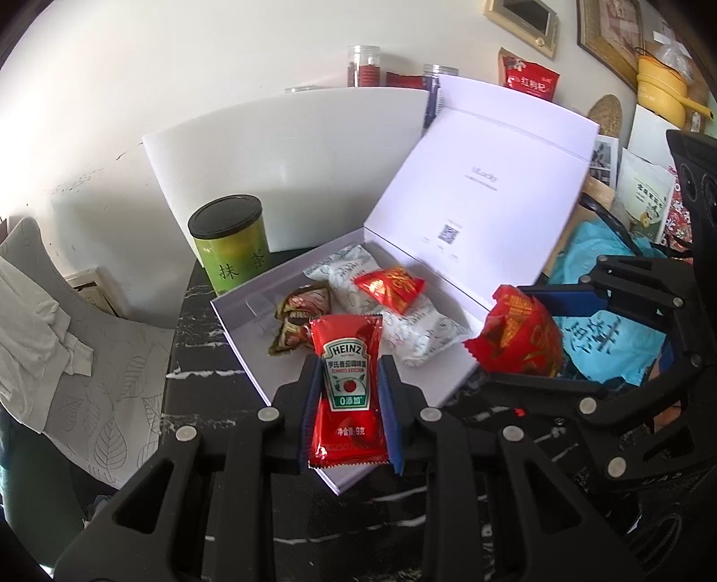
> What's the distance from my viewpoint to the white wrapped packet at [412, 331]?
Approximately 263 mm
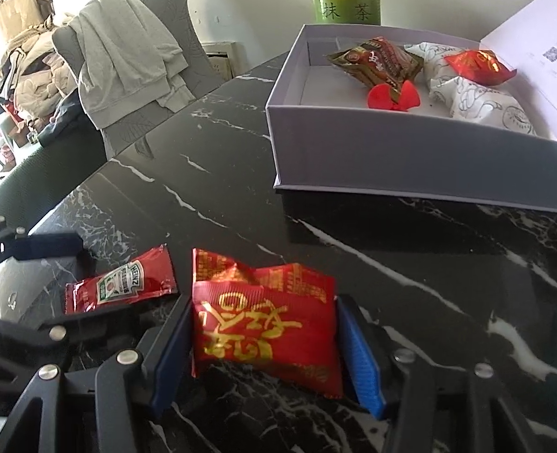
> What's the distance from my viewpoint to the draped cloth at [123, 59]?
Approximately 609 mm
